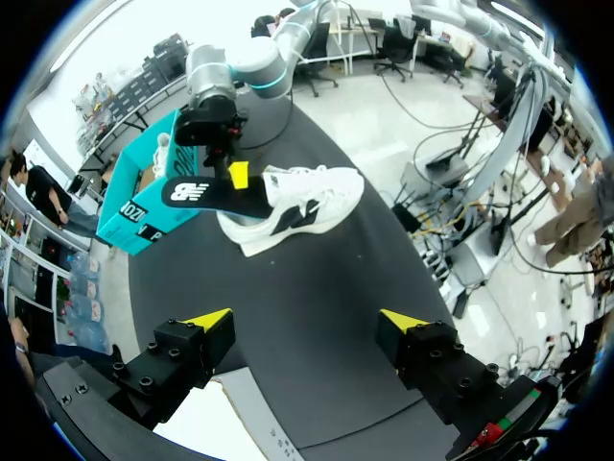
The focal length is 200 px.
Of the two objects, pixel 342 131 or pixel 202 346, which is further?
pixel 342 131

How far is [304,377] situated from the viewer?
0.292 meters

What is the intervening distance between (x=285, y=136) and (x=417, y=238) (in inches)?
34.93

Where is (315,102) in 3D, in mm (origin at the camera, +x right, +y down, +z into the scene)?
(85, -1481, 1905)

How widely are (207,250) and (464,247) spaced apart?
3.511 feet

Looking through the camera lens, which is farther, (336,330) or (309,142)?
(309,142)

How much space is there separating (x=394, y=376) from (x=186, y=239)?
1.771 ft

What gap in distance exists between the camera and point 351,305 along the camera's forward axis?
1.108 feet

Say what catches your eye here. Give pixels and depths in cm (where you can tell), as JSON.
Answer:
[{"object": "sneaker", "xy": [312, 197], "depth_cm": 35.1}, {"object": "shoebox", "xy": [135, 206], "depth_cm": 32.9}, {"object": "white box", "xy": [241, 423]}, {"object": "raised insole", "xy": [187, 192], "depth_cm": 25.9}]

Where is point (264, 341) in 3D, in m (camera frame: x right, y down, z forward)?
(-0.079, 0.192, 0.327)

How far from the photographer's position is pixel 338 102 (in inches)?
73.71

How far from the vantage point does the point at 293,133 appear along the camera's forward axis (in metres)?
0.548

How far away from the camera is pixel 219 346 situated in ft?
0.279

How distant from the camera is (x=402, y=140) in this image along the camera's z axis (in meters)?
1.534

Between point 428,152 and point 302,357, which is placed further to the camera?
point 428,152

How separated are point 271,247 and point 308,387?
0.280 m

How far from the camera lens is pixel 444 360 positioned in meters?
0.052

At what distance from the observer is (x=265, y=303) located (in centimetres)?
35.7
